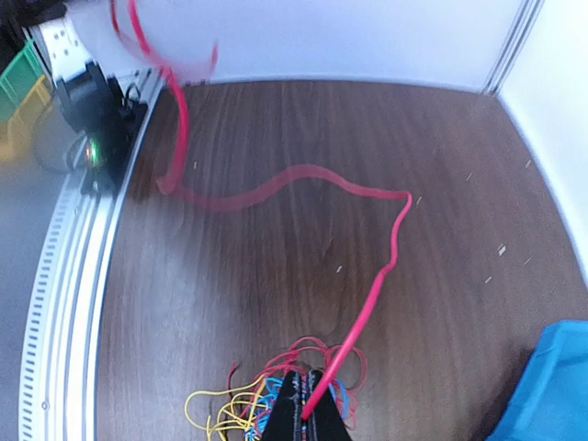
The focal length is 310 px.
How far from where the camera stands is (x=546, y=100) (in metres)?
0.445

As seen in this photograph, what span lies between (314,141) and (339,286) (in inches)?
8.69

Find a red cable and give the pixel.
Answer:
(370, 300)

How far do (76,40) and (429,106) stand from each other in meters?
0.578

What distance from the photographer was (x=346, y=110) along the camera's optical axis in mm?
492

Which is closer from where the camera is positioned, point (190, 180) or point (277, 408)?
point (277, 408)

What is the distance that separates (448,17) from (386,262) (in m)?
0.488

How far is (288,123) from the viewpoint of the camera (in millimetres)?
471

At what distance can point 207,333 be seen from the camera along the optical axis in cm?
31.4

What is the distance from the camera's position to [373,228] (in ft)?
1.261

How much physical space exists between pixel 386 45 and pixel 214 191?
43.4 cm

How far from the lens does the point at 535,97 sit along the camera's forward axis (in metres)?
0.475

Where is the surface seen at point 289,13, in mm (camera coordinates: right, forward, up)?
(-15, 471, 364)

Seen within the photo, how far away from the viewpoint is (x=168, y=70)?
55.0 centimetres

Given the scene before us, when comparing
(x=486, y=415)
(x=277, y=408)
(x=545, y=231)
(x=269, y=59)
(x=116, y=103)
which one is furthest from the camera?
(x=269, y=59)

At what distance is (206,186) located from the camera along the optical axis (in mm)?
409

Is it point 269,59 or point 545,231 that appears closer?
point 545,231

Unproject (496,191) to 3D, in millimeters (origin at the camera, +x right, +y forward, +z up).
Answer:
(312, 423, 43)
